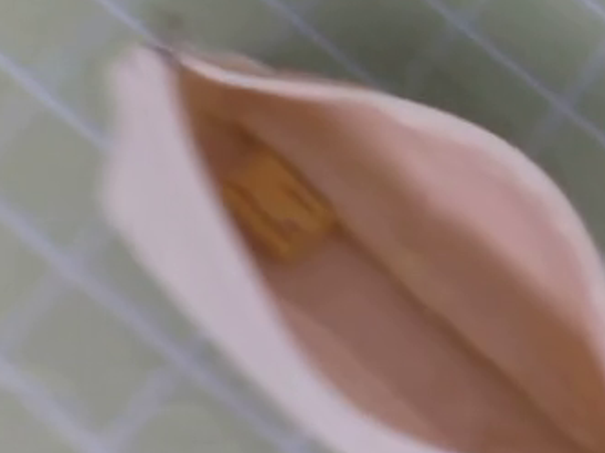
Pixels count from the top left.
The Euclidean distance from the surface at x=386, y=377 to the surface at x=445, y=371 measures 0.020 m.
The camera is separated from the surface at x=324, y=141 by 0.364 m.
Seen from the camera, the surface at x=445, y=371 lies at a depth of 0.369 m.
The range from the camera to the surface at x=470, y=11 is 0.412 m.
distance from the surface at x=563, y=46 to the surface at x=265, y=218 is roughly 0.134 m
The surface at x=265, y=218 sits 0.376 m from the camera.
